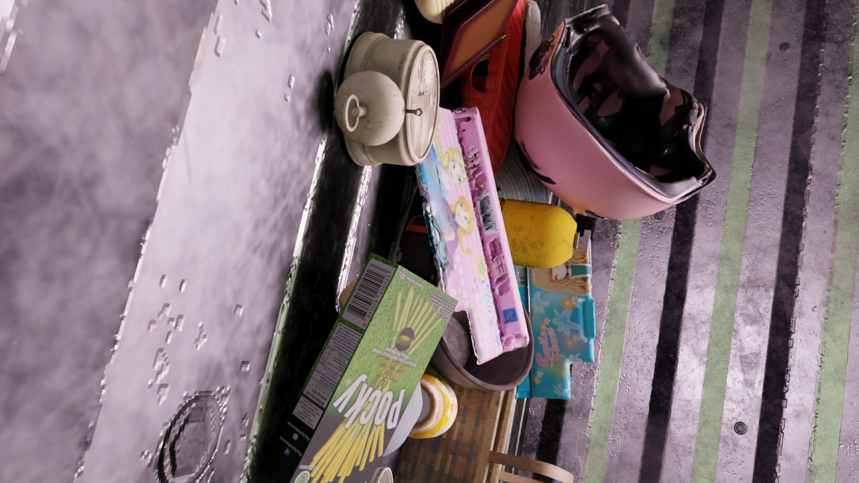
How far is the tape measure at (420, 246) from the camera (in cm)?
58.1
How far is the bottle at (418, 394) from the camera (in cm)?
47.9
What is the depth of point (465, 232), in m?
0.525
